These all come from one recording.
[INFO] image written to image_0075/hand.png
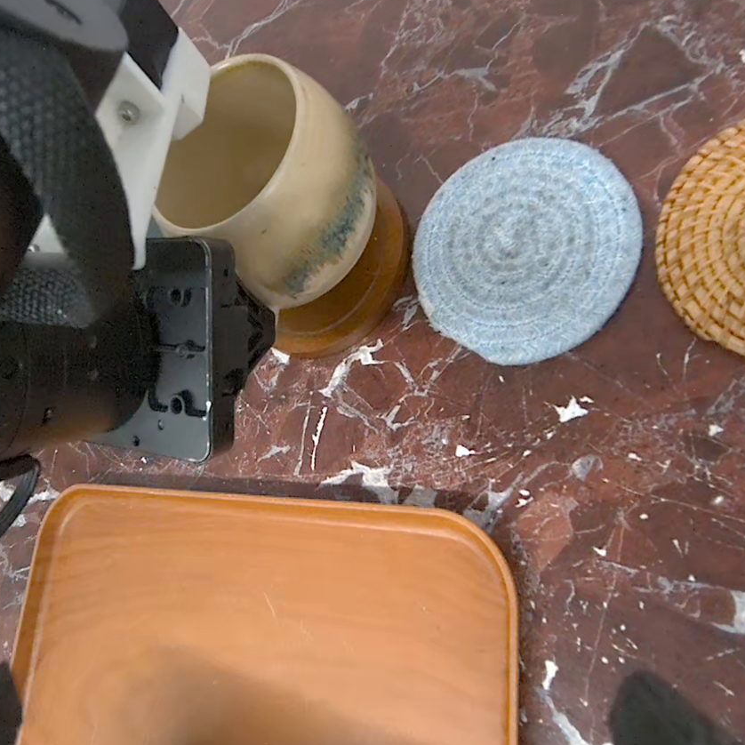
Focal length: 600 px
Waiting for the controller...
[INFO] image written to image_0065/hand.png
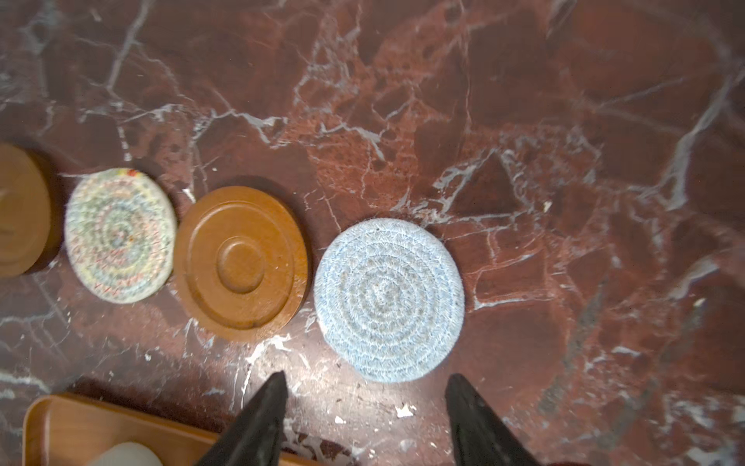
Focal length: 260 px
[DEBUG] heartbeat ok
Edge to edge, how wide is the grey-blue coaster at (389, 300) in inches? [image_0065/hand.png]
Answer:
~4.2 inches
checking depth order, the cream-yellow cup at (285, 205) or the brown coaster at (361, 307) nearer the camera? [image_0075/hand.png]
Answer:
the cream-yellow cup
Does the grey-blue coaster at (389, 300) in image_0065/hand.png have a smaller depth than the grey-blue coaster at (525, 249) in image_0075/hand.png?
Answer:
yes
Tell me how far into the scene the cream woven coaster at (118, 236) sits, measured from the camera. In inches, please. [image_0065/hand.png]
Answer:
~8.5 inches
